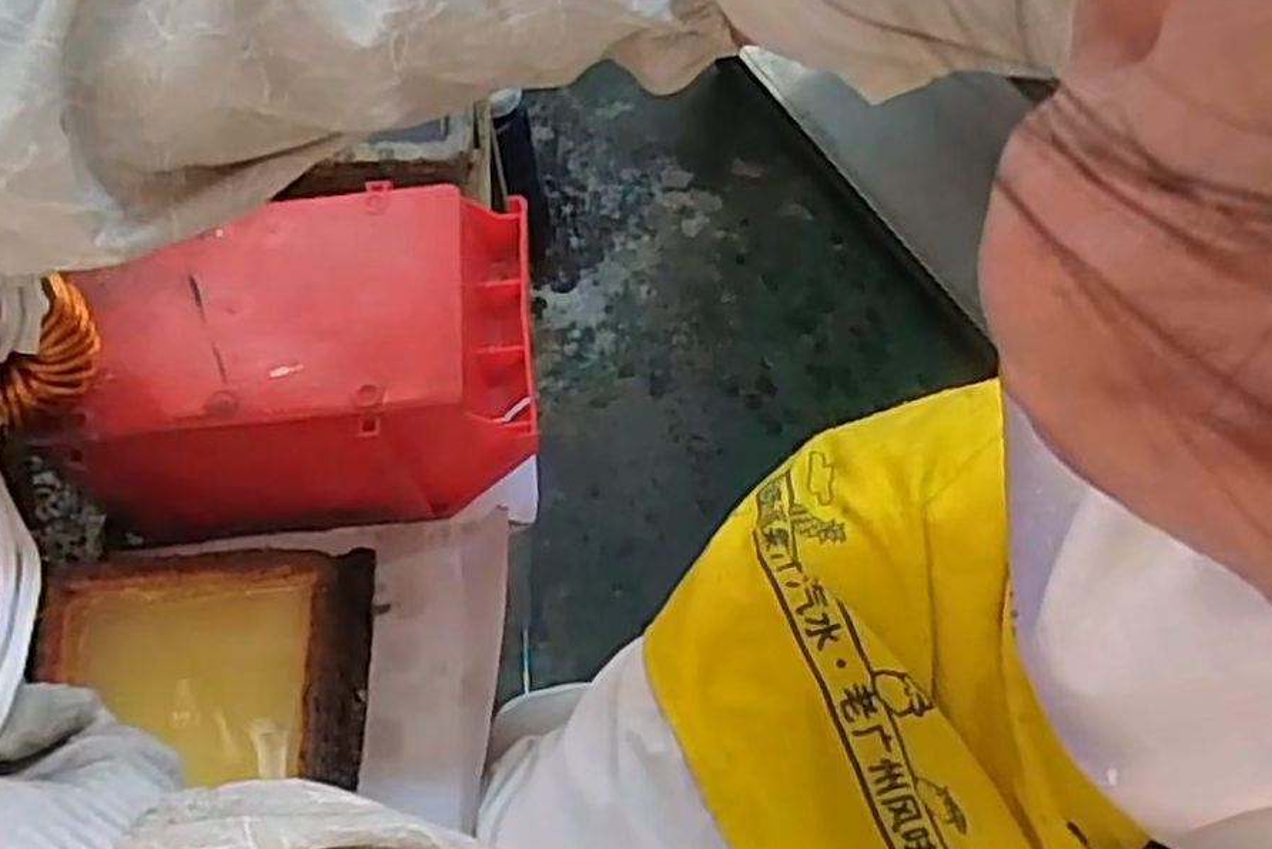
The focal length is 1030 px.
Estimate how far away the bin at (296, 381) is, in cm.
55.4
